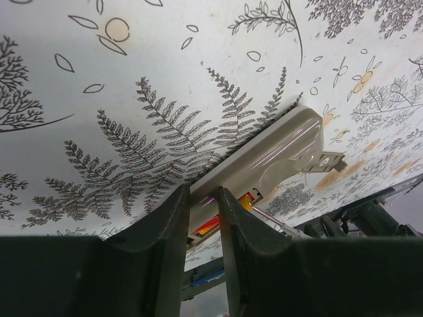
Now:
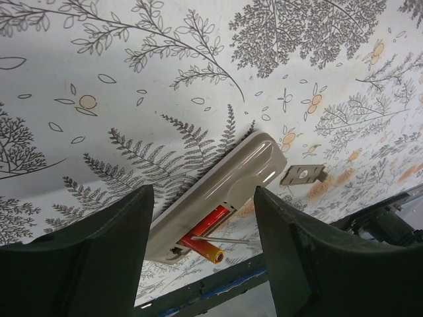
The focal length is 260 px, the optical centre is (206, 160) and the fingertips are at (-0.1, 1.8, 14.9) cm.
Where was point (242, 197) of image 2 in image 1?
[271, 184]
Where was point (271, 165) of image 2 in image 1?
[312, 148]
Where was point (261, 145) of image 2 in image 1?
[306, 123]
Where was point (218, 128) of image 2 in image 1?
[264, 97]
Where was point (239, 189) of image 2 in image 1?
[271, 174]
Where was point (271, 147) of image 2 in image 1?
[318, 126]
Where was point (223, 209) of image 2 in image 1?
[250, 196]
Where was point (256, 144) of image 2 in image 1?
[300, 122]
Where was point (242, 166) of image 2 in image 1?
[280, 147]
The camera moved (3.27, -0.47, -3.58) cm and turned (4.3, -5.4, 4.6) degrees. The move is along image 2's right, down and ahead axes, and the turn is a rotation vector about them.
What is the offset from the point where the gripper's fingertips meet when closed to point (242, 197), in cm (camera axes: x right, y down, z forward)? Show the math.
Match in image 1: (271, 184)
Lens distortion: small
Corrected for the turn = (271, 184) rotated by (-4.3, 5.4, -4.6) degrees = (301, 198)
Parallax in x = 301 - 242 = 59 px
Pixels from centre = 301 - 206 = 95 px
Depth = (focal length * move right - pixels from centre * move ahead) / parallax = (260 * 3.27 - 95 * (-3.58)) / 59 = (850.2 - (-340.1)) / 59 = 1190.3 / 59 = 20.2 cm
Right of the camera = (x - centre x) * depth / focal length = (242 - 206) * 20.2 / 260 = 2.8 cm
Down from the camera = (y - centre y) * depth / focal length = (197 - 160) * 20.2 / 260 = 2.9 cm
From the fingertips = (right, down, depth) - fingertips = (2.8, 2.9, 20.2) - (-0.1, 1.8, 14.9) = (2.9, 1.1, 5.3) cm
Between the fingers? no
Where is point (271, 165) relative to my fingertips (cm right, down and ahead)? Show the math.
Match in image 1: (312, 148)
Lens distortion: small
Corrected for the turn = (312, 148) rotated by (-4.3, 5.4, -4.6) degrees = (341, 158)
Parallax in x = 341 - 271 = 70 px
Pixels from centre = 341 - 206 = 135 px
Depth = (focal length * move right - pixels from centre * move ahead) / parallax = (260 * 3.27 - 135 * (-3.58)) / 70 = (850.2 - (-483.3)) / 70 = 1333.5 / 70 = 19.1 cm
Right of the camera = (x - centre x) * depth / focal length = (271 - 206) * 19.1 / 260 = 4.8 cm
Down from the camera = (y - centre y) * depth / focal length = (165 - 160) * 19.1 / 260 = 0.4 cm
From the fingertips = (right, down, depth) - fingertips = (4.8, 0.4, 19.1) - (-0.1, 1.8, 14.9) = (4.9, -1.4, 4.2) cm
Between the fingers? no
